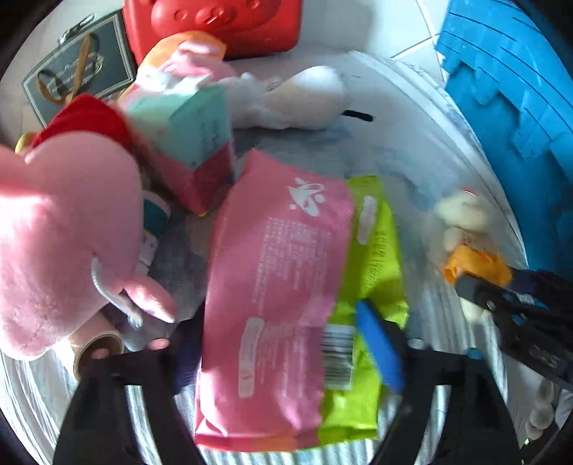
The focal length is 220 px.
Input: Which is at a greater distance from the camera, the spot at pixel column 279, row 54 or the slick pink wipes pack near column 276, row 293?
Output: Looks like the spot at pixel column 279, row 54.
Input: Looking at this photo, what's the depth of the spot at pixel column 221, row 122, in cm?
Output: Roughly 10.2 centimeters.
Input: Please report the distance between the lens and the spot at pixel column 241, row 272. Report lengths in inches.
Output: Approximately 3.7 inches.
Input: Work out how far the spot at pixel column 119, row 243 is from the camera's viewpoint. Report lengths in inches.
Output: Approximately 2.7 inches.
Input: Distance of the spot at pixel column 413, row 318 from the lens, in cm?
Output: The spot at pixel column 413, row 318 sits about 12.9 centimeters away.
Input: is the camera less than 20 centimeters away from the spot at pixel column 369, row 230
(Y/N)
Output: Y
